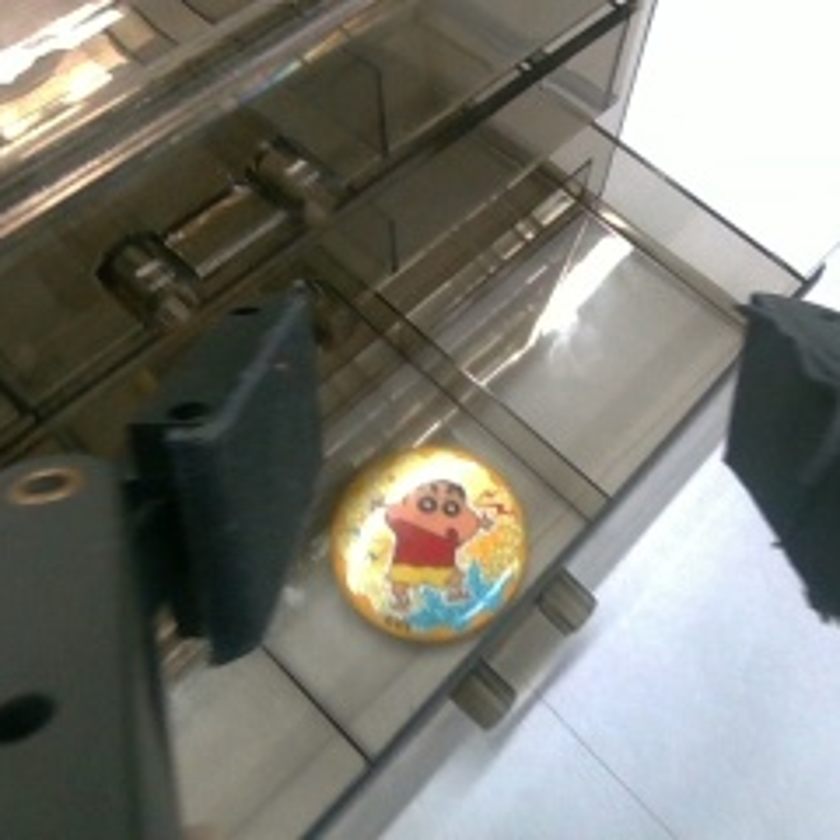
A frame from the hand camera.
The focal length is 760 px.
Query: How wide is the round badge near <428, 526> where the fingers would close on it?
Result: 4.3 centimeters.
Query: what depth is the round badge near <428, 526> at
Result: 17.3 centimeters.
